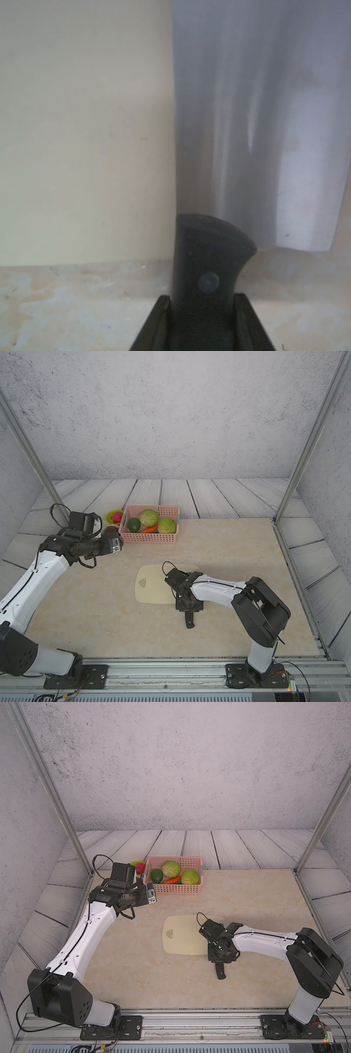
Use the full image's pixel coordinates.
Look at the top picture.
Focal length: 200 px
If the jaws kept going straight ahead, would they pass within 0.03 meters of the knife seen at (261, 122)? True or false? False
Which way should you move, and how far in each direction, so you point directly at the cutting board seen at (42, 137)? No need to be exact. 0.06 meters to the left, 0.07 meters up
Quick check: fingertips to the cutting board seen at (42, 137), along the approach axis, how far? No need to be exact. 0.01 meters
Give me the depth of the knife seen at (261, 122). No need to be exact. 0.08 meters
